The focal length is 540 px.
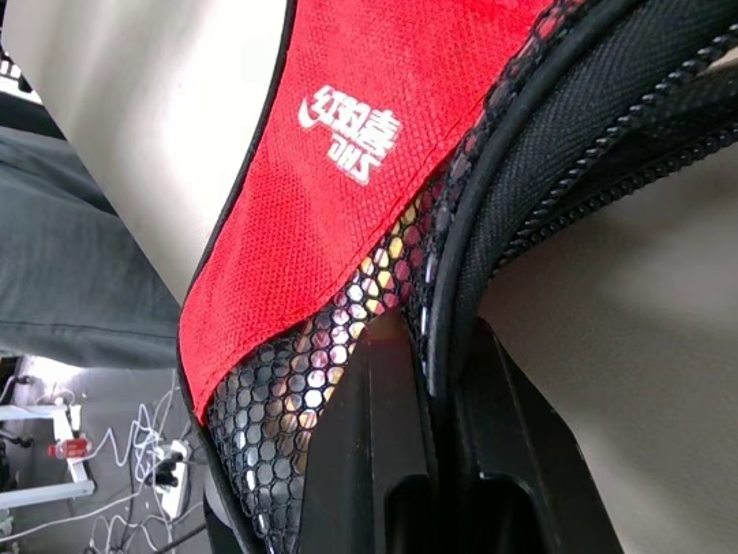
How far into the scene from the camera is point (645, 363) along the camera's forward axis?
99 millimetres

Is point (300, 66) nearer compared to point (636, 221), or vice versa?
point (636, 221)

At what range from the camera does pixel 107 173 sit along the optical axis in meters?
0.318

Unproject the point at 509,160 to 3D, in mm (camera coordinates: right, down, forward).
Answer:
(18, -15, 68)

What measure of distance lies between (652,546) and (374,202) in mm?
82

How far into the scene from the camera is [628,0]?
0.062 metres

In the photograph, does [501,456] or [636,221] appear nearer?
[501,456]

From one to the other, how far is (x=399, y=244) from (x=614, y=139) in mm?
44

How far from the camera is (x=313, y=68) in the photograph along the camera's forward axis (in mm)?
132

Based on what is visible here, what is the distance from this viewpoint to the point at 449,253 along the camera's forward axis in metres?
0.070

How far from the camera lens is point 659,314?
3.83 inches

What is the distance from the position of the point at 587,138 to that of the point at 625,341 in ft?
0.166

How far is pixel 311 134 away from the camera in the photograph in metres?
0.128

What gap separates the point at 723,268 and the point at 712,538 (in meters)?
0.046

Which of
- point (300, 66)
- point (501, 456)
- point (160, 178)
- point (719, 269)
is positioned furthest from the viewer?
point (160, 178)

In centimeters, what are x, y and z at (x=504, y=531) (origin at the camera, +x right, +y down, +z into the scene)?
(1.5, 2.9, 6.1)

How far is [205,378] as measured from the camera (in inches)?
4.90

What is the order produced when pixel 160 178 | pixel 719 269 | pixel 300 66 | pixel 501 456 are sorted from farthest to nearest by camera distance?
pixel 160 178
pixel 300 66
pixel 719 269
pixel 501 456

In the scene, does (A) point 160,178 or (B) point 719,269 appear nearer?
(B) point 719,269

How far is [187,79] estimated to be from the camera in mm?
250

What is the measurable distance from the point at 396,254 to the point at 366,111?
36mm

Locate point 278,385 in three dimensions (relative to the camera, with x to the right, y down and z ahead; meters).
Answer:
(-0.018, 0.022, 0.110)
